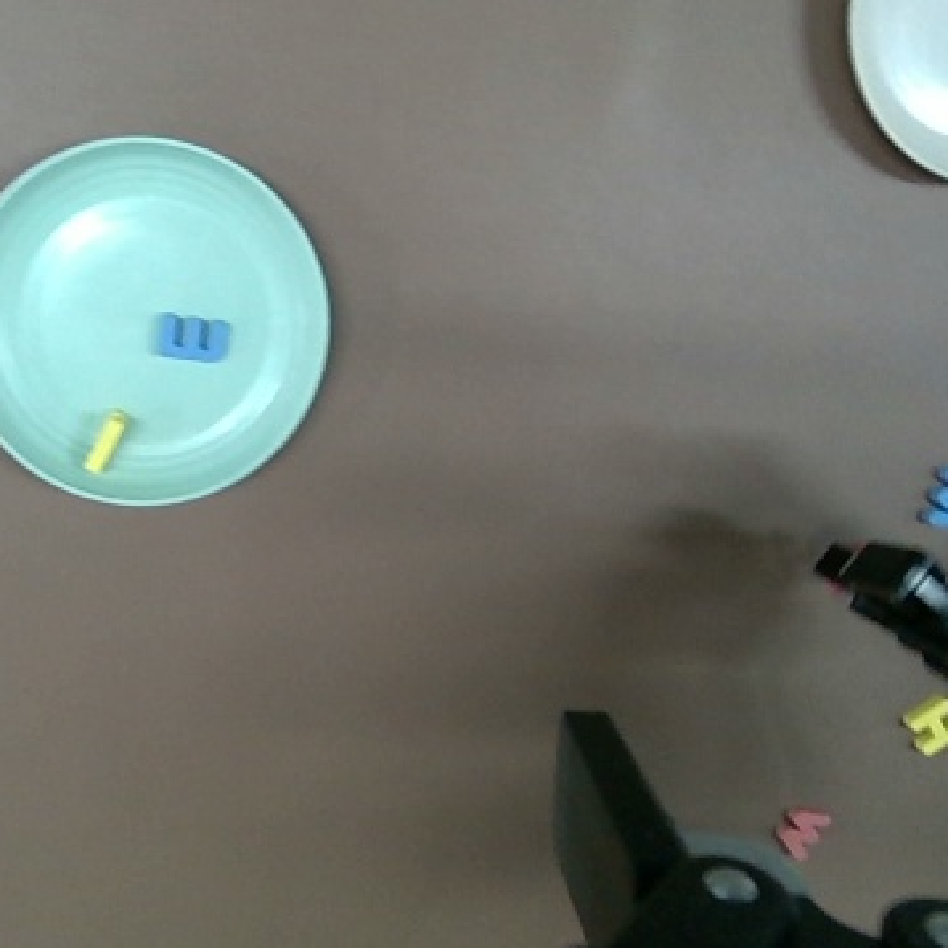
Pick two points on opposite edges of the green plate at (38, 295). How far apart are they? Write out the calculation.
Physical size ~ 20.0 cm
Edge pixels: (140, 139), (140, 507)
Size in the image = 507 - 139 = 368 px
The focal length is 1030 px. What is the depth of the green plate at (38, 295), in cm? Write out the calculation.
Depth = focal length * physical size / size in the image = 1030 * 20.0 / 368 = 56.0 cm
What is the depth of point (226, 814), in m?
0.63
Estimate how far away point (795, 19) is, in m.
0.60
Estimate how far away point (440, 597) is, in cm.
62.5
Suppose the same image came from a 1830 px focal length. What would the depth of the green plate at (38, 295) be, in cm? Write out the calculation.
Depth = focal length * physical size / size in the image = 1830 * 20.0 / 368 = 99.5 cm
